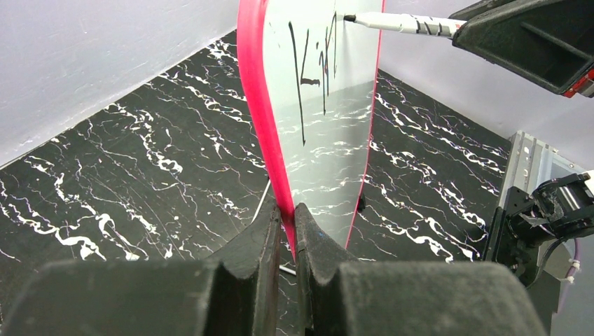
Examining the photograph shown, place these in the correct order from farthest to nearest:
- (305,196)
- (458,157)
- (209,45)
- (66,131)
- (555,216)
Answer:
(209,45) → (458,157) → (66,131) → (555,216) → (305,196)

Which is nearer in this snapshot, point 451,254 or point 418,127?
point 451,254

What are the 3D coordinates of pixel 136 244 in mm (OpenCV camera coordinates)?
(-220, 105, 427)

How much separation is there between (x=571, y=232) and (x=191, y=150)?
0.62 meters

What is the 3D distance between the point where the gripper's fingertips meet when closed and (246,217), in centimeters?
34.2

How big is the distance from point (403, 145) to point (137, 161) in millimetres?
509

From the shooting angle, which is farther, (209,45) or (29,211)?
(209,45)

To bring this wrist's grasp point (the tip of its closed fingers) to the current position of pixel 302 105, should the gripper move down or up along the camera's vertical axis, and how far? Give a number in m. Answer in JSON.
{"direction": "up", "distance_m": 0.045}

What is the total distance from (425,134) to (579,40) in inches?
19.72

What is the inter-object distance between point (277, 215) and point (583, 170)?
0.89 metres

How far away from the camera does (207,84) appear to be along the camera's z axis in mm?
626

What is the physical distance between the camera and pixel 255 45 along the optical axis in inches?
2.99

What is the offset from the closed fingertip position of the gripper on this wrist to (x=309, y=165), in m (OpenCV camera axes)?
(0.012, -0.020, 0.004)

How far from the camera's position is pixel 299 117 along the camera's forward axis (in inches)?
4.93

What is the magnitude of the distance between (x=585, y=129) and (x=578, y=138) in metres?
0.03

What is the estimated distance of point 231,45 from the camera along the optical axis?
711 millimetres

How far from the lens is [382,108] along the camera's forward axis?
684 millimetres

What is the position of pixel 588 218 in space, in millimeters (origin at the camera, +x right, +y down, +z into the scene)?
(422, 67, 426)

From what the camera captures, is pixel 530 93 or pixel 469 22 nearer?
pixel 469 22

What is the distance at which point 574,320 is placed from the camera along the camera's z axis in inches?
19.05

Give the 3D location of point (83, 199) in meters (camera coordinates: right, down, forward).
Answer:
(-0.312, 0.043, 0.448)

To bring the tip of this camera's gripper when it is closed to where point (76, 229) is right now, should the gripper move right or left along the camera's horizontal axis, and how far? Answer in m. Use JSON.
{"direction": "left", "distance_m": 0.303}

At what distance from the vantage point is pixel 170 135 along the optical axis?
540 millimetres

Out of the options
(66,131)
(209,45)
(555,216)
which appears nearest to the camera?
(555,216)

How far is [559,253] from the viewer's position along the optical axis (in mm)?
547

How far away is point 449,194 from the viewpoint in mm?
581

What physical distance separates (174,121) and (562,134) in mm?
835
